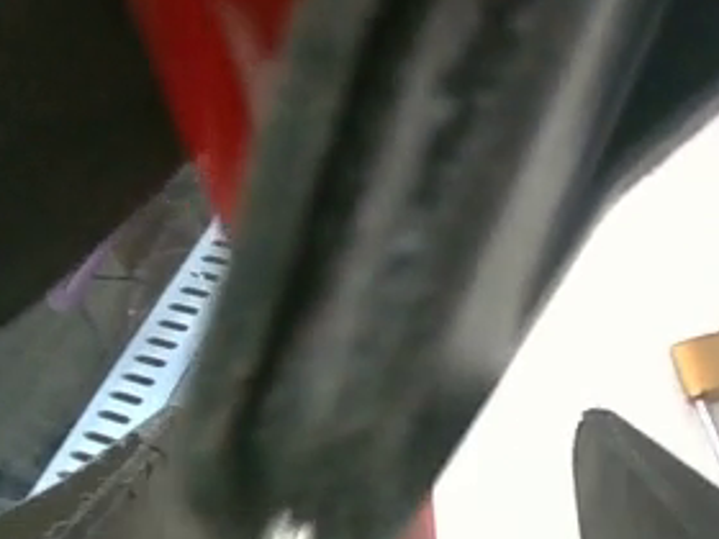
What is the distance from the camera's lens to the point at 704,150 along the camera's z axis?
1.633 feet

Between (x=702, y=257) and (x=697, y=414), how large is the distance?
0.276 ft

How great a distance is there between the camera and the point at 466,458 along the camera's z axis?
1.366 feet

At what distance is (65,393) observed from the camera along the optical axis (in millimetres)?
500

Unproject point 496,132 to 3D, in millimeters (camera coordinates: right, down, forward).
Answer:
(5, -5, 36)

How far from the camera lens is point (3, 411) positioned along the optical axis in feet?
1.652

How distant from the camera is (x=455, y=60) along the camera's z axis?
3.5 centimetres

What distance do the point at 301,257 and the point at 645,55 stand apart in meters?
0.034

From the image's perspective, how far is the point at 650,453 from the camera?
119mm

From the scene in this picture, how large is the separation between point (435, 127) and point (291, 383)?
1.1cm

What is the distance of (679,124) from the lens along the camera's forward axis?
0.061 metres

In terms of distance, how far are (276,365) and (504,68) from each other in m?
0.014

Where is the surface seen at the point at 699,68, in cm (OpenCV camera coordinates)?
(2.2, -1.3, 6.3)

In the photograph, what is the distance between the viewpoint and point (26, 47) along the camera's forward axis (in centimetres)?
4.2

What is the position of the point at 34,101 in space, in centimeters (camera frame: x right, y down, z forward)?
(-1.4, -0.7, 4.4)

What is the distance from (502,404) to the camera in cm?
43.0
